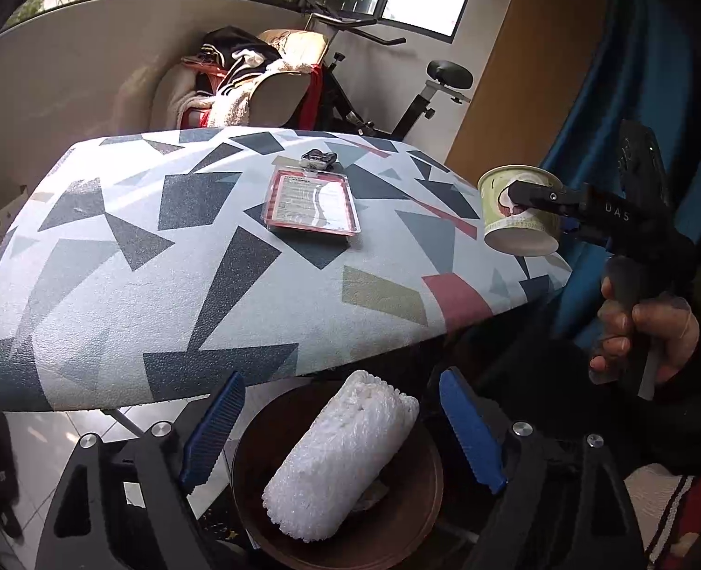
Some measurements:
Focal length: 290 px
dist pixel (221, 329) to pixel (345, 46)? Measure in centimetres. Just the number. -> 173.6
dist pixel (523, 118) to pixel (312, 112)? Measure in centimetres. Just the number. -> 84.2
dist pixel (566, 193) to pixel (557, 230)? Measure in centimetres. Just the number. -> 4.8
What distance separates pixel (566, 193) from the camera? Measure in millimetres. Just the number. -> 149
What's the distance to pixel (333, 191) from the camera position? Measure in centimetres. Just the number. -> 37.7
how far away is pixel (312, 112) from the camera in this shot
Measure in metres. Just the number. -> 1.075
